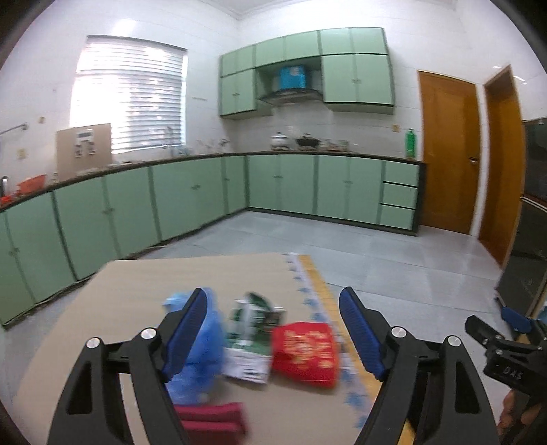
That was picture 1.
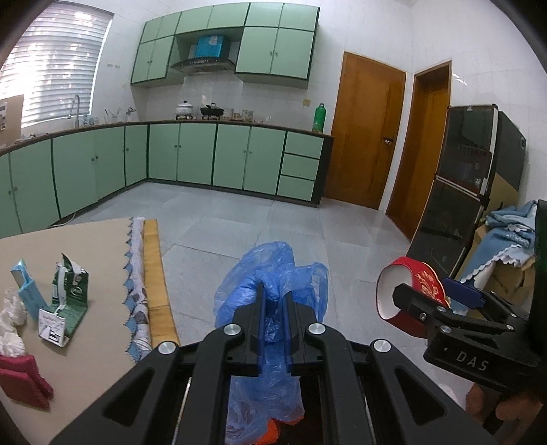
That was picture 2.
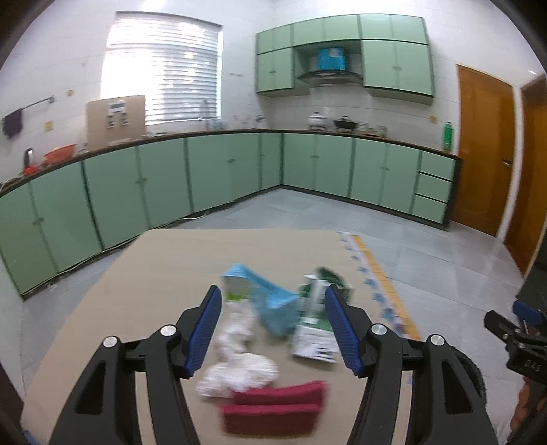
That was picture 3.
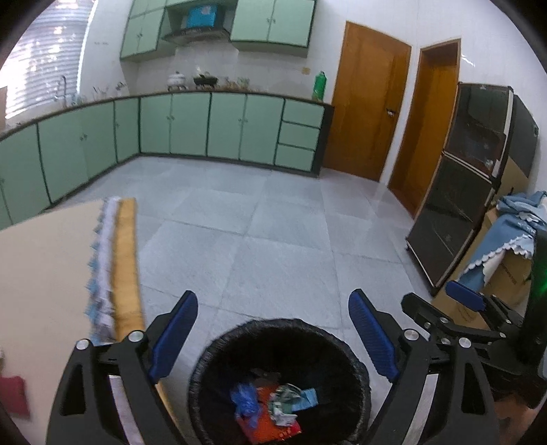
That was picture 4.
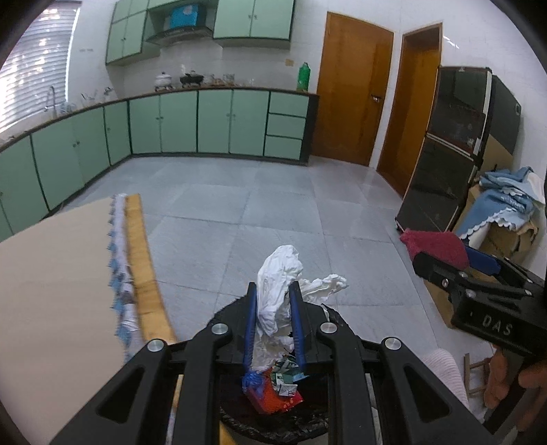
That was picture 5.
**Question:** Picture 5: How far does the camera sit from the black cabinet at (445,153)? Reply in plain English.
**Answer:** Approximately 2.7 ft.

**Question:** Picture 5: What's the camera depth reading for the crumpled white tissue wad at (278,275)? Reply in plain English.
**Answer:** It's about 0.4 ft away.

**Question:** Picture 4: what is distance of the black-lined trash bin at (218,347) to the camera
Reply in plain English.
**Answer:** Approximately 1.1 ft.

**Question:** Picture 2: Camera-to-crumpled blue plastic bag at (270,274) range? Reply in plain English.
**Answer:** 0.4 ft.

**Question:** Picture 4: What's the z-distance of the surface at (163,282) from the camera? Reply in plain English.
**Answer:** Estimated at 2.5 ft.

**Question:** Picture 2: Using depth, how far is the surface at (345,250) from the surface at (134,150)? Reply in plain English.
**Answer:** 7.8 ft or so.

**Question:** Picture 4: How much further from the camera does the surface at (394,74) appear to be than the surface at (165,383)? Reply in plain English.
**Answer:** The surface at (394,74) is 4.4 ft farther back.

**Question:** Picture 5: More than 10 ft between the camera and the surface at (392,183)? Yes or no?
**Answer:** no

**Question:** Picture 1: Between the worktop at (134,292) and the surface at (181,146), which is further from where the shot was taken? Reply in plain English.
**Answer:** The surface at (181,146) is more distant.

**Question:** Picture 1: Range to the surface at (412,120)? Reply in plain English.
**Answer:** Around 6.3 ft.

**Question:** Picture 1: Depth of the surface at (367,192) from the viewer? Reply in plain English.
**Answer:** Looks like 6.6 ft.

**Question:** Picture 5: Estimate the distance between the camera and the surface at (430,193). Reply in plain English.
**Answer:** It's about 3.2 ft away.

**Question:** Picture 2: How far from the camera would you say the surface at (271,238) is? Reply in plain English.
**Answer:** Depth: 4.9 ft.

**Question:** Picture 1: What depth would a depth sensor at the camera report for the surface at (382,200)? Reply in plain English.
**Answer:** It's 6.3 ft away.

